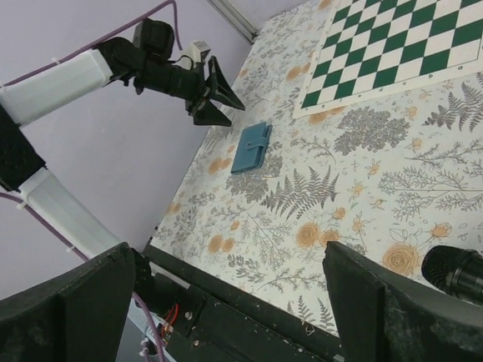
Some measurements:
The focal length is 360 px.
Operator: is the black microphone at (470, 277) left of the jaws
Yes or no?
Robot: No.
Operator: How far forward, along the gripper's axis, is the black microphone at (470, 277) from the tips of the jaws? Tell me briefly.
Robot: 69 mm from the fingertips.
